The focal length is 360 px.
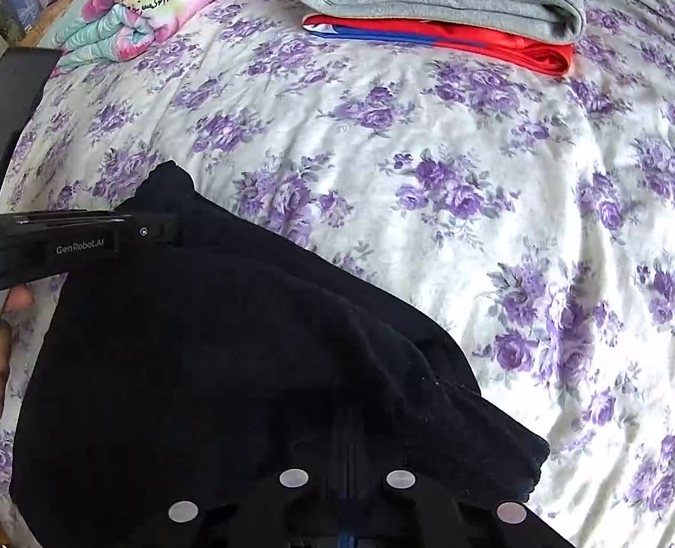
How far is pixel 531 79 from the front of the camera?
0.217 meters

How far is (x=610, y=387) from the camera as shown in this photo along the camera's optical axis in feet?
0.450

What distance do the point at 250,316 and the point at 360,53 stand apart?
0.238m

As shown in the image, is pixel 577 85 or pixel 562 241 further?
pixel 577 85

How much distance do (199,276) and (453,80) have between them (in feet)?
0.715

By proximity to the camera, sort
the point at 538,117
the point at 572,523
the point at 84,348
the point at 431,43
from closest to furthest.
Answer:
1. the point at 572,523
2. the point at 84,348
3. the point at 538,117
4. the point at 431,43

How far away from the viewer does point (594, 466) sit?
123 mm

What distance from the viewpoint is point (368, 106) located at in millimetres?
228

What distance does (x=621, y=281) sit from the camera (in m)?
0.154

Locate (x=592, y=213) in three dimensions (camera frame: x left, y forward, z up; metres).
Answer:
(-0.152, 0.172, 0.042)

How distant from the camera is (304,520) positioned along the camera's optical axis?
6.7 centimetres

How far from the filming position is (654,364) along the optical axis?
134 millimetres

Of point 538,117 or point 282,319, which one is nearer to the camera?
point 282,319

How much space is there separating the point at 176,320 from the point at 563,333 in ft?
0.621

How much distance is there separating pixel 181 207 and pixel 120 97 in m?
0.242

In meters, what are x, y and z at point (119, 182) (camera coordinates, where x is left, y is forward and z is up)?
(0.185, 0.257, 0.084)

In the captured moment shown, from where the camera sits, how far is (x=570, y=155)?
0.187m

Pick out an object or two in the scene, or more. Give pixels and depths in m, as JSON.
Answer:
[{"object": "pants", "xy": [203, 360], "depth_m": 0.143}]
